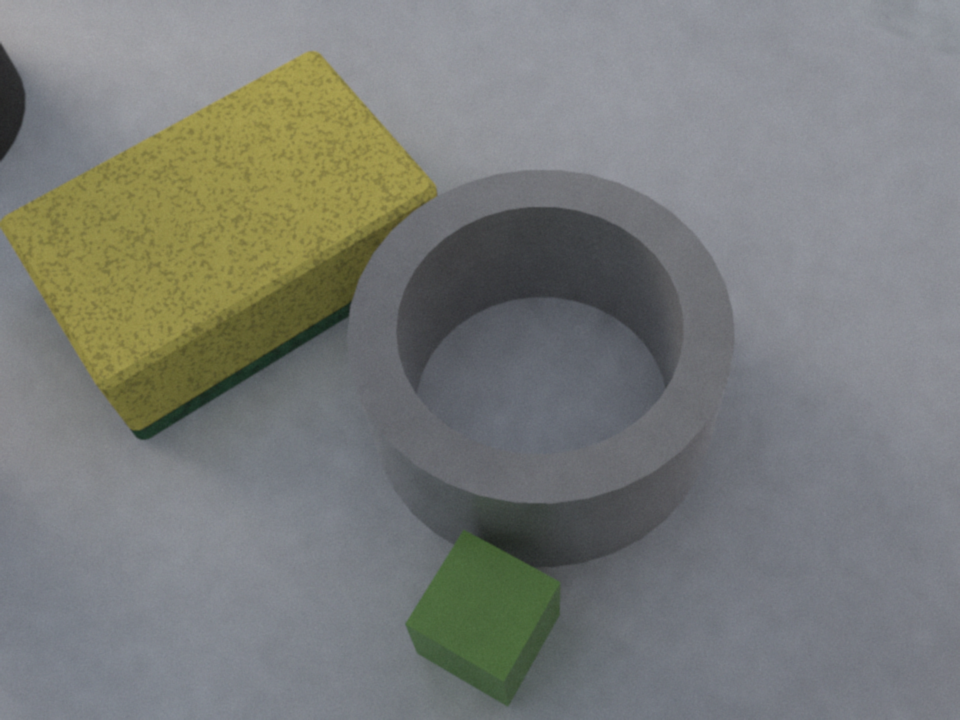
### How far should the jaws open to grab the roll of tape at pixel (542, 258)?
A. 10.0 cm
B. 34.5 cm
C. 22.9 cm
D. 15.2 cm
A.

### How far back from the lens is the block at pixel (485, 617)?
A. 42.3 cm
B. 28.4 cm
C. 12.8 cm
D. 19.0 cm
B.

### Estimate depth: the sponge at pixel (218, 240).
A. 18.0 cm
B. 33.5 cm
C. 9.7 cm
D. 5.2 cm
B.

